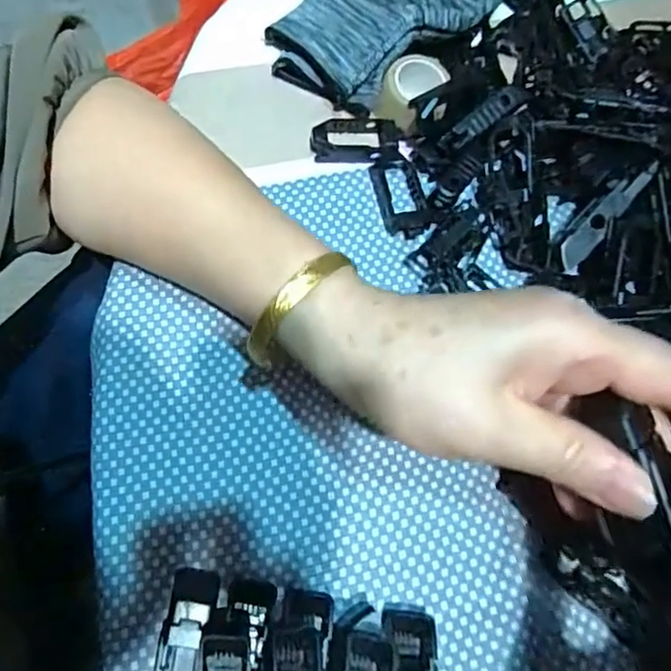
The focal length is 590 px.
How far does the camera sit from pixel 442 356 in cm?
18.6

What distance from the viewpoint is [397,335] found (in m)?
0.191

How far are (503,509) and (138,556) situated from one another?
160 mm

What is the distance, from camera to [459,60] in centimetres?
36.2

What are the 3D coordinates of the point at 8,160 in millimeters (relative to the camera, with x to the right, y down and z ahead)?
(-136, -72, 225)

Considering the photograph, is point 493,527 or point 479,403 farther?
point 493,527

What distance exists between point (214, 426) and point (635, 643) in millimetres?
196

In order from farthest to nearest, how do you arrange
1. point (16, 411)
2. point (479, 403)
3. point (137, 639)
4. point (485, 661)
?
point (16, 411) > point (485, 661) > point (137, 639) > point (479, 403)

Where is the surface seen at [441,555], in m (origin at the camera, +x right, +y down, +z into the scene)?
(0.042, 0.094, 0.268)

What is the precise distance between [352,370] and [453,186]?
0.515ft

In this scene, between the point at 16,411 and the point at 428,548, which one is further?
the point at 16,411

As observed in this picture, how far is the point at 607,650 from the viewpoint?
270 mm

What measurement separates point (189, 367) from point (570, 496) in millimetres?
164

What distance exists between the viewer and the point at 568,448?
0.632 ft

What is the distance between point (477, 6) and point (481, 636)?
12.69 inches

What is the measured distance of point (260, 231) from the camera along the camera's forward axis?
23.3cm

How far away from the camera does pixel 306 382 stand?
11.12 inches

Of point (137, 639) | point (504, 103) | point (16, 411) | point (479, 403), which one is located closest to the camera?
point (479, 403)

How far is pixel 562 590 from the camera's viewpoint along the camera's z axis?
273mm

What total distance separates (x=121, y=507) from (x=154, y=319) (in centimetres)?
8.8

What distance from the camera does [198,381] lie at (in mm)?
272

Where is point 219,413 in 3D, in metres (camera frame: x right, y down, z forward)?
(-0.055, 0.035, 0.269)

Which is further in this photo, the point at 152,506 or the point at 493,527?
the point at 493,527
